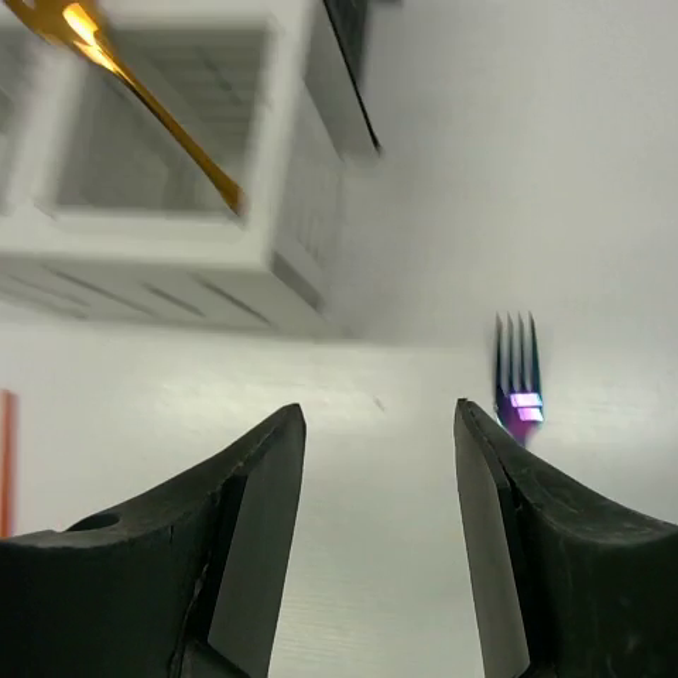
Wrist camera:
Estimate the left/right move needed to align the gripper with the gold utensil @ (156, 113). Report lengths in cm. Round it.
It comes to 9 centimeters left.
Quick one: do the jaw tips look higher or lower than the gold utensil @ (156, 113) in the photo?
In the photo, the jaw tips appear lower than the gold utensil @ (156, 113).
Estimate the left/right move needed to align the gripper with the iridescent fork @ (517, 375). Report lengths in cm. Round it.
It comes to 7 centimeters right.
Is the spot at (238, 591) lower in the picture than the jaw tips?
Yes.
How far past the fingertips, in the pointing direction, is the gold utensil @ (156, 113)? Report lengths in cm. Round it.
12 centimeters.
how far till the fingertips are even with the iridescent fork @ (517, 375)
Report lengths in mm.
90 millimeters forward.
